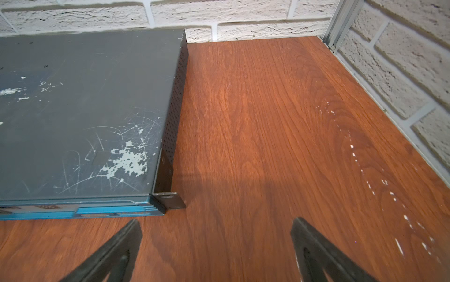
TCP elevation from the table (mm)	61
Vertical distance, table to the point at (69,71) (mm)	42
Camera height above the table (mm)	168
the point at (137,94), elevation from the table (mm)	44
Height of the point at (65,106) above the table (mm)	42
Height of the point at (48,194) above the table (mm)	43
